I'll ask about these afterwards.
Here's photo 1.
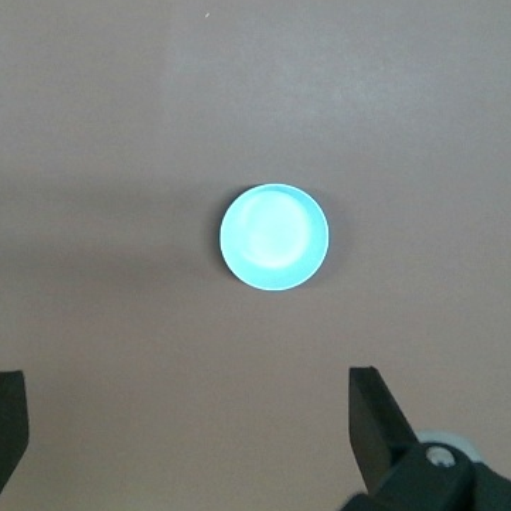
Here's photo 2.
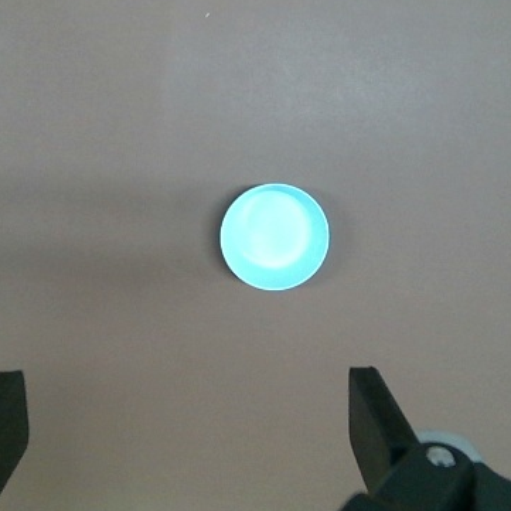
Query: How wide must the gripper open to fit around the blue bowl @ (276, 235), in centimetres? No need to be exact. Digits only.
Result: 12
